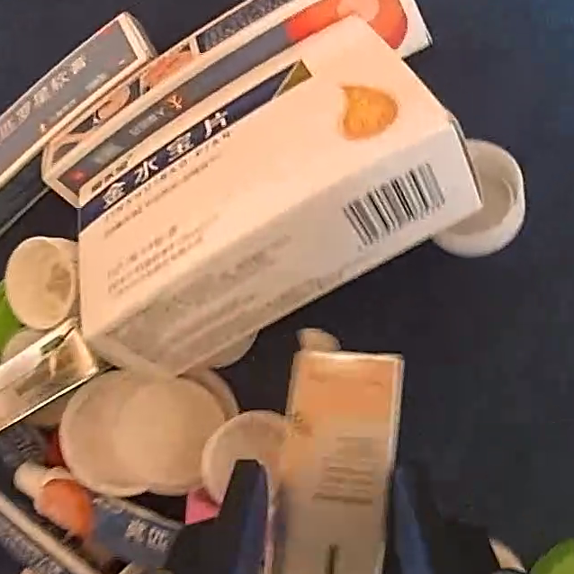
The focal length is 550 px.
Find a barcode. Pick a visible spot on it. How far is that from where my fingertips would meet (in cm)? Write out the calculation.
Where the fingertips would meet: pixel (325, 501), depth ≈ 12.9 cm
Barcode: pixel (407, 199), depth ≈ 12.8 cm
Forward = object depth − fingertip depth = 12.8 − 12.9 = -0.1 cm
Right of the fingertips ≈ 1.9 cm
Down from the fingertips ≈ -7.2 cm
Total distance = √(forward² + right² + down²) = √((-0.1)² + 1.9² + (-7.2)²) = 7.4 cm
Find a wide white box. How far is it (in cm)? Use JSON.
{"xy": [311, 171], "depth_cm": 12.4}
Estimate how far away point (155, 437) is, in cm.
16.4
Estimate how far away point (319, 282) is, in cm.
14.2
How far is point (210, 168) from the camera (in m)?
0.136
